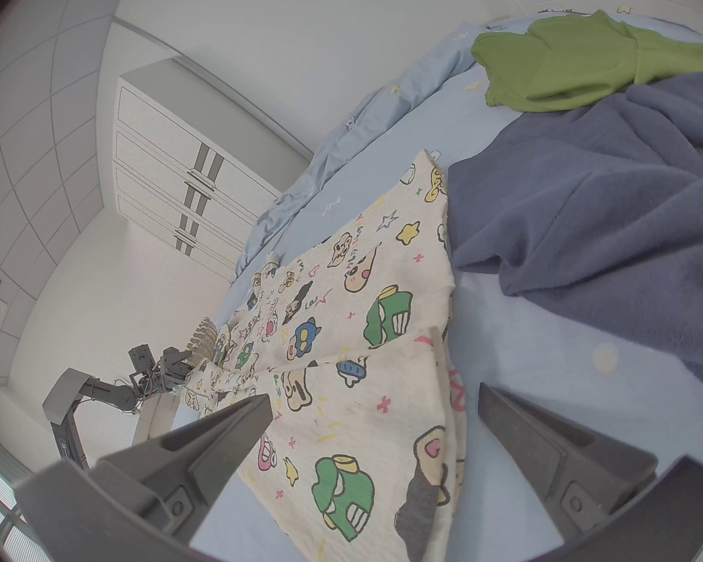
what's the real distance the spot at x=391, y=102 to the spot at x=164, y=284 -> Roughly 2823 mm
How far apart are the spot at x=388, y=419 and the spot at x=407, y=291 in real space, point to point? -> Roughly 70 mm
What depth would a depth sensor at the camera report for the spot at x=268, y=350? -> Roughly 274 mm
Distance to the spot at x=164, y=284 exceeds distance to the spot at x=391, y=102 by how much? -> Roughly 1684 mm
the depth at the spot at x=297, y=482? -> Roughly 118 mm
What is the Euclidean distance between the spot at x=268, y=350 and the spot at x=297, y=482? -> Roughly 177 mm
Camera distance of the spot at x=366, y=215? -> Roughly 259 mm
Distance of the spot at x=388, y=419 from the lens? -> Roughly 88 mm
